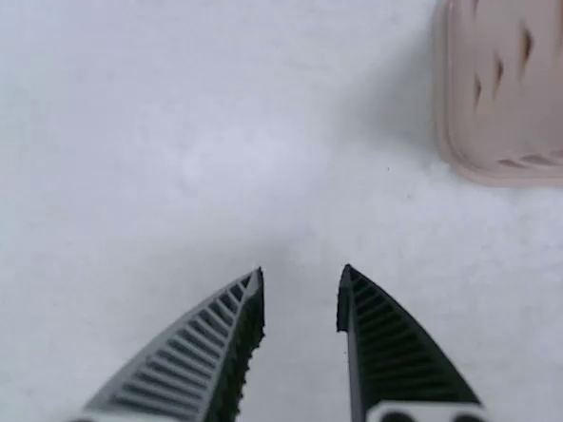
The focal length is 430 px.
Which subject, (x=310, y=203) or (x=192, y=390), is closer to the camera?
(x=192, y=390)

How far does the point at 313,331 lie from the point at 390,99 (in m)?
0.088

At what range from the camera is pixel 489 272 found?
14.7 cm

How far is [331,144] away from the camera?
0.155 meters

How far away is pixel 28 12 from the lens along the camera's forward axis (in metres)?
0.172

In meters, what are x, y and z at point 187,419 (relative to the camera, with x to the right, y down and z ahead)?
(-0.017, 0.038, 0.078)

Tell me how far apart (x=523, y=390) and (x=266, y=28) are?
156 mm

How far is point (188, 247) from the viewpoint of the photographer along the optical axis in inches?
6.38

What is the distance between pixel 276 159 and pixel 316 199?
0.82 inches

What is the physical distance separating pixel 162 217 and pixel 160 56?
6.1cm

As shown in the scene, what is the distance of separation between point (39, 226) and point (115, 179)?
36 mm

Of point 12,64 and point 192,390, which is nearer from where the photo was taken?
point 192,390

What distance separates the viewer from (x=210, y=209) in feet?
0.528

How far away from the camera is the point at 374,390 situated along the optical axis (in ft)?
0.275

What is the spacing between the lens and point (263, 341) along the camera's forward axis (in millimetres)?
158

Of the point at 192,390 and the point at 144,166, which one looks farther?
the point at 144,166

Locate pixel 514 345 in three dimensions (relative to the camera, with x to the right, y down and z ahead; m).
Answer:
(0.079, 0.046, 0.146)

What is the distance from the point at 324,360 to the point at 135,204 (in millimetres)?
91

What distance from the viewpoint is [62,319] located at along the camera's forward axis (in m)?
0.168

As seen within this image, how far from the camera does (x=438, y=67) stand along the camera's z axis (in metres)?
0.148

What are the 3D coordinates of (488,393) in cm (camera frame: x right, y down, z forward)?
(7.1, 6.3, 14.7)
